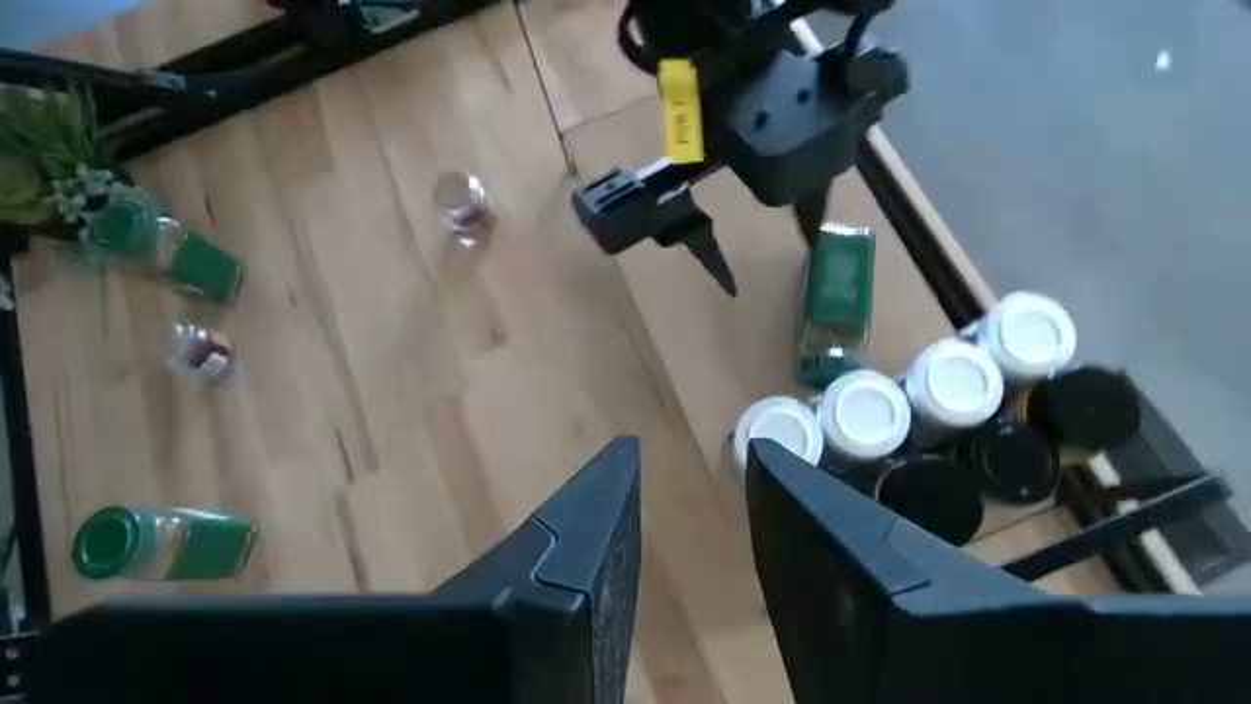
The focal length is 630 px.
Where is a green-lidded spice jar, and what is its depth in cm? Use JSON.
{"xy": [141, 544], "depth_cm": 38.9}
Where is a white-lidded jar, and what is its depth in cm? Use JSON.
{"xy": [952, 378], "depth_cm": 32.4}
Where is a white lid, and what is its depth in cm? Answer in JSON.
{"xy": [862, 409], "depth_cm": 32.4}
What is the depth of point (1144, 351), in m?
1.232
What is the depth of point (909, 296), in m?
0.451
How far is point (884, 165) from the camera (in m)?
0.515
